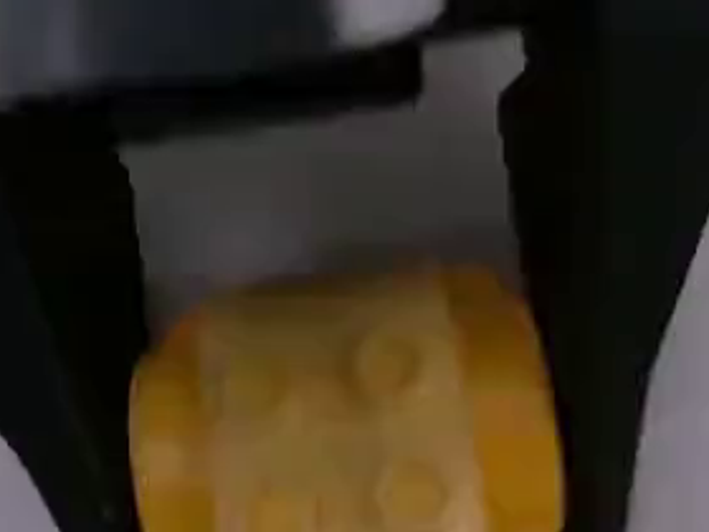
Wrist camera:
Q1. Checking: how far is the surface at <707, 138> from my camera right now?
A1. 10.6 centimeters

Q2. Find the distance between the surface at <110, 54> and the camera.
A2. 4.8 centimeters

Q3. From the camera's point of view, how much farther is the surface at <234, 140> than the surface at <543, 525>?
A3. 6.9 centimeters

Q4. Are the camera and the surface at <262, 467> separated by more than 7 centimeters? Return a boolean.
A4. True

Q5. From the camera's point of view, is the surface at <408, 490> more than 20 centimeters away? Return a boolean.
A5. False

